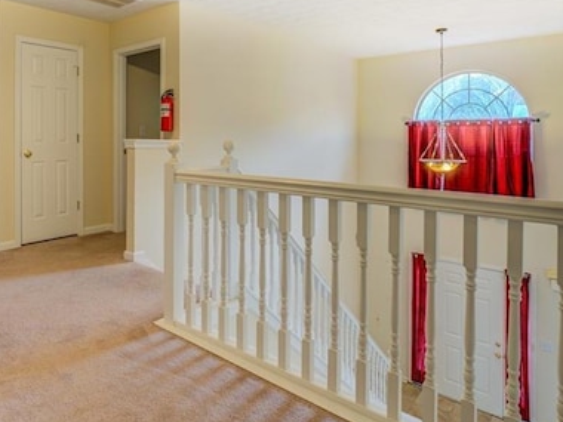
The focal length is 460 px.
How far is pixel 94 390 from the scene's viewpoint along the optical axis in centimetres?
180

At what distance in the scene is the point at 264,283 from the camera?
210 cm

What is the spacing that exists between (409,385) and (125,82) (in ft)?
16.8

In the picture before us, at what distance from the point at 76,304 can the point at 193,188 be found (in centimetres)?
112

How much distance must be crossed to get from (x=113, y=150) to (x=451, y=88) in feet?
14.2

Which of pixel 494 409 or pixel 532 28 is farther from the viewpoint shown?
pixel 494 409

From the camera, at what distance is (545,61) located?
5.55m

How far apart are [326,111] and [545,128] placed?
2.46 metres

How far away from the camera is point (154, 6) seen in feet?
13.1

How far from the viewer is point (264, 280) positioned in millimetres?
2108

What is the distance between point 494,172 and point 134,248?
14.3 feet

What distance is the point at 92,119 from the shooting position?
4.53 metres

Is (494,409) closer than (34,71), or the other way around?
(34,71)

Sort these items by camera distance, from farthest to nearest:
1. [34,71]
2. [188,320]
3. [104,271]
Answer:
[34,71], [104,271], [188,320]

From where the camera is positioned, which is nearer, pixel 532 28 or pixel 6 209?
pixel 6 209

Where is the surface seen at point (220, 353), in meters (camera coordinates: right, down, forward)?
(-0.30, 0.65, 2.16)

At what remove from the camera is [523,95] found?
226 inches

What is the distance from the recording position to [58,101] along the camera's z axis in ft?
13.8

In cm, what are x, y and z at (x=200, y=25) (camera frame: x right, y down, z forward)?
(-75, -172, 407)

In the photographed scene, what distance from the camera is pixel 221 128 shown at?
4443 millimetres

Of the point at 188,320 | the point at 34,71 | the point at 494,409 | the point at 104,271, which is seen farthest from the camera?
the point at 494,409

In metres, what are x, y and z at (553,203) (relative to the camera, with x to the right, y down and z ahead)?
(0.71, -0.03, 1.34)

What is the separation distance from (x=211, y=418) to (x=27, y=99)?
356 cm
